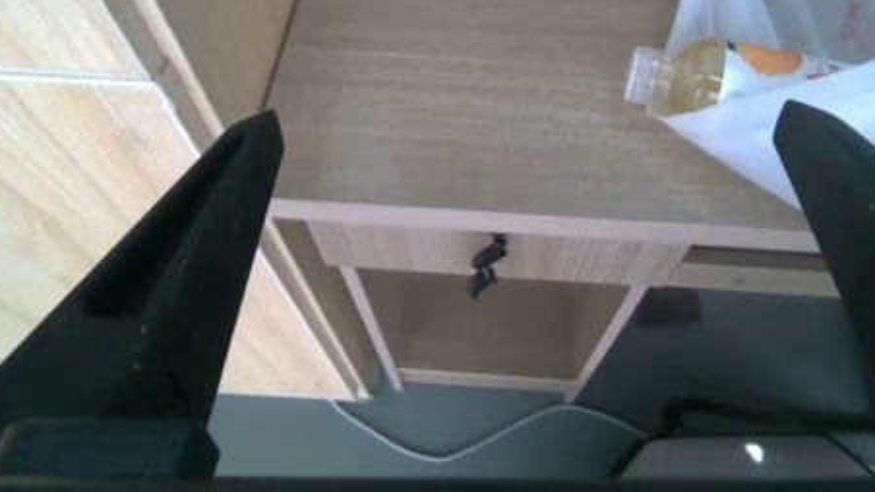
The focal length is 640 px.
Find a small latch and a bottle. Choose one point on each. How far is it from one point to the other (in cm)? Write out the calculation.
Small latch: at (490, 256), depth ≈ 44.7 cm
Bottle: at (723, 68), depth ≈ 40.2 cm
Offset in the image plane ≈ 19.2 cm
Depth offset = 44.7 − 40.2 = 4.5 cm
Straight-line distance = √(offset in the image plane² + depth offset²) = √(19.2² + 4.5²) = 19.7 cm
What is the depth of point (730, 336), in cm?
105.7
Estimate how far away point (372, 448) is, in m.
0.964
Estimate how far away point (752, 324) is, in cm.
107.0
